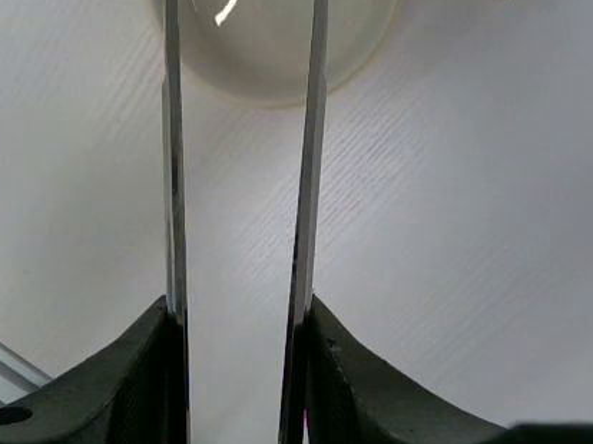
The camera is separated from the spot at pixel <463, 92> by 304mm.
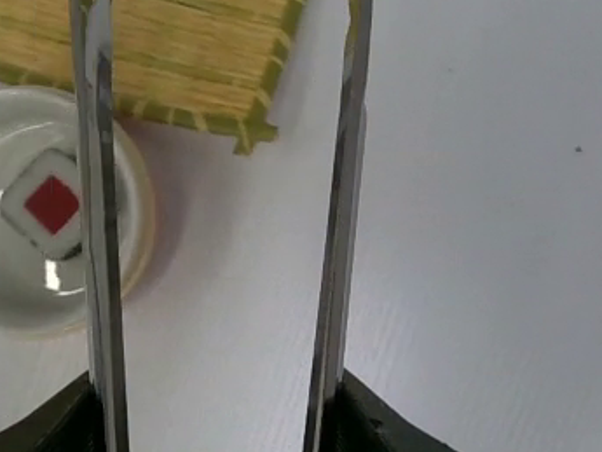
The camera is separated from the spot at pixel <306, 163> by 356mm.
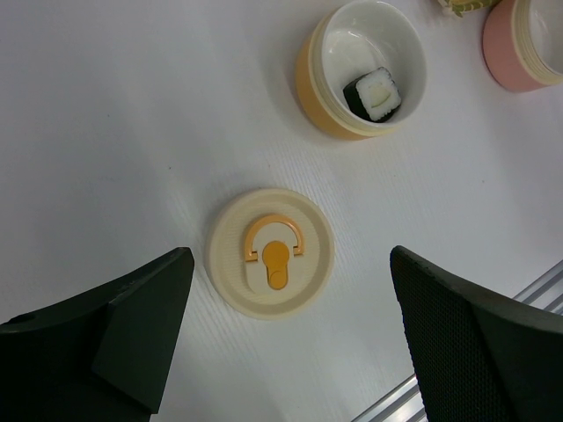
The camera is separated from the spot at pixel <259, 104> by 307mm.
